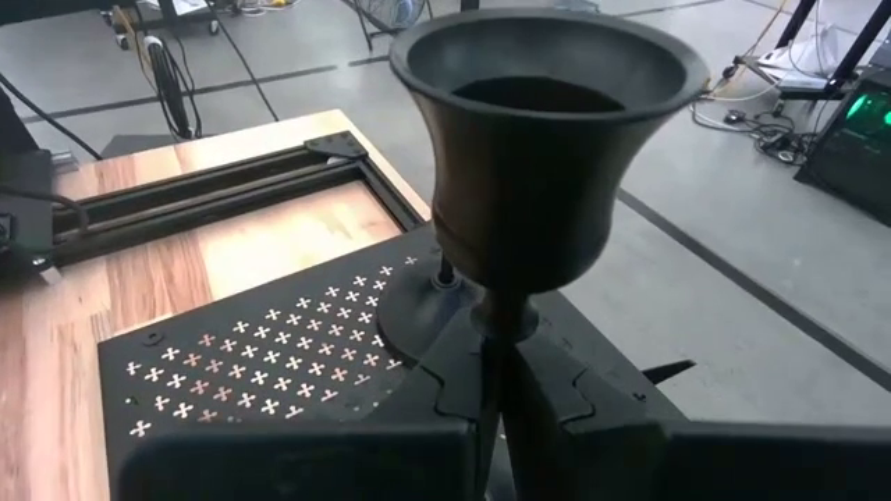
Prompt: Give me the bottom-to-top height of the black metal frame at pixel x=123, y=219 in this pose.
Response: 2.2 cm

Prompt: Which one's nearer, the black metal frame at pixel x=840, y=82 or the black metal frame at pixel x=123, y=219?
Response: the black metal frame at pixel x=123, y=219

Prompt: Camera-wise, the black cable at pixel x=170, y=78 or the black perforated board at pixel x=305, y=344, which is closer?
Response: the black perforated board

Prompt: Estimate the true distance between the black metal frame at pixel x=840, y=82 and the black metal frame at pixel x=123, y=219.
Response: 335.7 cm

